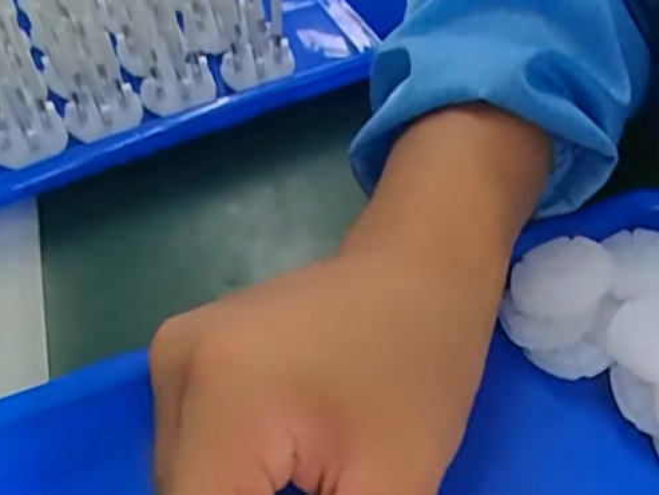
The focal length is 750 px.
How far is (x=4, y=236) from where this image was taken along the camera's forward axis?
35.1 centimetres

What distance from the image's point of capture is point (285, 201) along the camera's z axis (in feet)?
1.189

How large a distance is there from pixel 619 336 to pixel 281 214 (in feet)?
0.530

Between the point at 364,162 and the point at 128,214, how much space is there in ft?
0.402

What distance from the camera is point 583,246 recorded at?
0.291 m

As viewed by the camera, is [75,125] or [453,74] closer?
[453,74]

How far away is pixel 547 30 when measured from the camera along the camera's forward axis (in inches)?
11.55

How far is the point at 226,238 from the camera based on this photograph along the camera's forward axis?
1.133ft

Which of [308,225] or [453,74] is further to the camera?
[308,225]

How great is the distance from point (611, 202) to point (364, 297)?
15.8 cm

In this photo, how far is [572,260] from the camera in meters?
0.290

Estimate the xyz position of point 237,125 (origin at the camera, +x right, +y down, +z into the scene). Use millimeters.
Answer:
(-47, -63, 385)

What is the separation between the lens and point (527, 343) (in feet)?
0.937

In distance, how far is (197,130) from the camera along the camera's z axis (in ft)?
1.210

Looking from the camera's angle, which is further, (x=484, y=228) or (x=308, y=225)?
(x=308, y=225)

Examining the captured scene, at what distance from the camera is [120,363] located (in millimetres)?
273

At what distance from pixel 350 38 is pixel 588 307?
0.242m

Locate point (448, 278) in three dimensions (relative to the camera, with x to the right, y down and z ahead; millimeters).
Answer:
(35, 9, 220)

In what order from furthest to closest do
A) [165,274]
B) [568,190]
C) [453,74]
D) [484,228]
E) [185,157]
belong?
[185,157] → [165,274] → [568,190] → [453,74] → [484,228]

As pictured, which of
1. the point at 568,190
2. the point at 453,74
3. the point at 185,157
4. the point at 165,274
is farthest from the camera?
the point at 185,157

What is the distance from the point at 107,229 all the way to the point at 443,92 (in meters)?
0.174

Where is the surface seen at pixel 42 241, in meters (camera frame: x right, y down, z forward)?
(-0.133, -0.003, 0.349)

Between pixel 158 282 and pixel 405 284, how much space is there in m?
0.157
